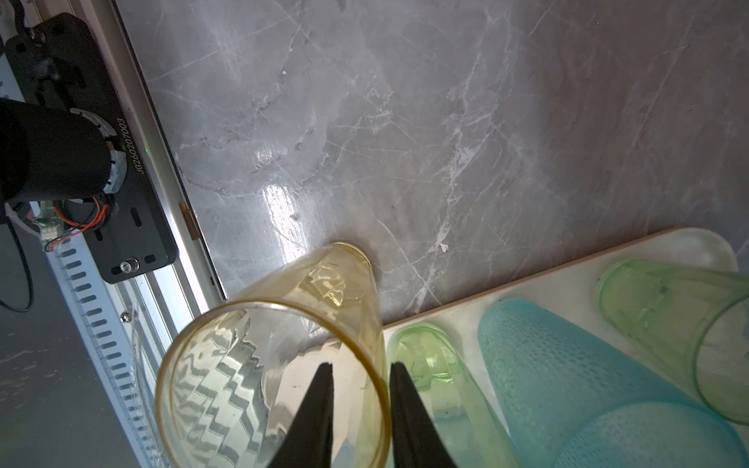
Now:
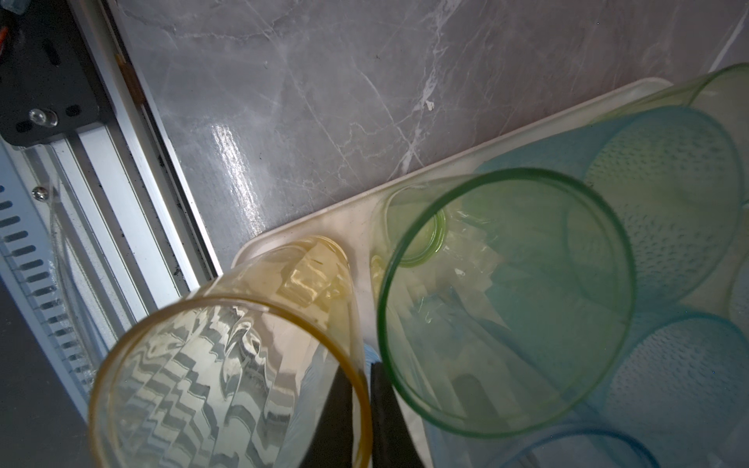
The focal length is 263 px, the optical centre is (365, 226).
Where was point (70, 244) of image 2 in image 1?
[144, 351]
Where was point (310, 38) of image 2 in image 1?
[333, 193]
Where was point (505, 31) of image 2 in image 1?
[521, 178]
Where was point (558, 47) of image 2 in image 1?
[580, 191]
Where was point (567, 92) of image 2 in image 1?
[591, 233]
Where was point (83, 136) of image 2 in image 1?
[155, 270]
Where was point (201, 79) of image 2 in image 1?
[243, 229]
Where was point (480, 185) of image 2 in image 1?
moved
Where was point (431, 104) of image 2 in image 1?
[445, 246]
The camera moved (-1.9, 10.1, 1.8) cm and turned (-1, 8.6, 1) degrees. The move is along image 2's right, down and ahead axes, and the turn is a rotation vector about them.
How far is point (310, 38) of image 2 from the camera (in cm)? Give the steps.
Same point in image 1: (333, 193)
Lens distortion: small, but non-square pixels can throw off triangulation
Estimated depth: about 19.2 cm
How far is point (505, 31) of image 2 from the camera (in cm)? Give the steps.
Same point in image 1: (521, 178)
Lens distortion: small, but non-square pixels can throw off triangulation
Estimated depth: about 20.2 cm
